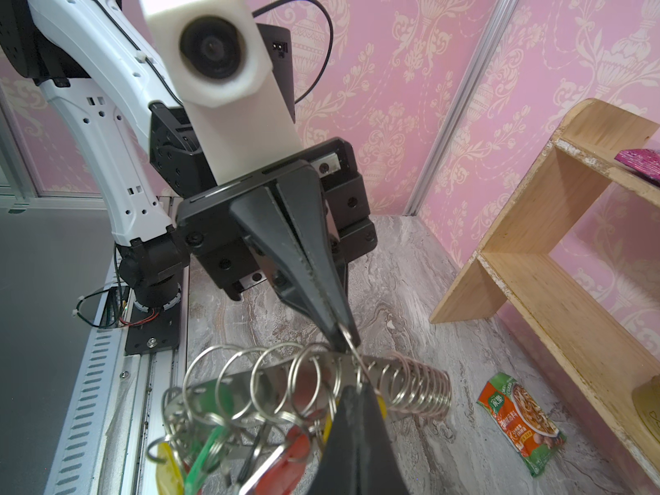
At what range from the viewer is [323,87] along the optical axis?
2.252 feet

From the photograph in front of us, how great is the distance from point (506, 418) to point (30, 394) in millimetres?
732

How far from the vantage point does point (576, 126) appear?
1.174ft

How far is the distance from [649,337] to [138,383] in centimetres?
85.3

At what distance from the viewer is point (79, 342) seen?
46.1cm

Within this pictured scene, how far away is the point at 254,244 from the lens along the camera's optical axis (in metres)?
0.14

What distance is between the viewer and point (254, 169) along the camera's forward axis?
16.1 cm

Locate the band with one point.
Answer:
(266,382)

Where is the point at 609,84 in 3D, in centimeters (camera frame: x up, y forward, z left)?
(30.1, 48.7, -55.2)

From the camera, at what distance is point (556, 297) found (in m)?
0.45

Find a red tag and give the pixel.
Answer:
[297, 450]

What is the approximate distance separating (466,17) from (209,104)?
33.34 inches

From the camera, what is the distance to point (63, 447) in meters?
0.37

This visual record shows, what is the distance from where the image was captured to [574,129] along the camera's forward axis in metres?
0.36

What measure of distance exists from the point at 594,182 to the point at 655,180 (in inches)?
7.84

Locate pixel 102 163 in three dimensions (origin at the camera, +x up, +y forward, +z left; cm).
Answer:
(9.8, 37.6, 28.0)

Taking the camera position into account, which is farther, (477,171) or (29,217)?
(477,171)

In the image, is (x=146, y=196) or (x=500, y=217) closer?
(x=146, y=196)
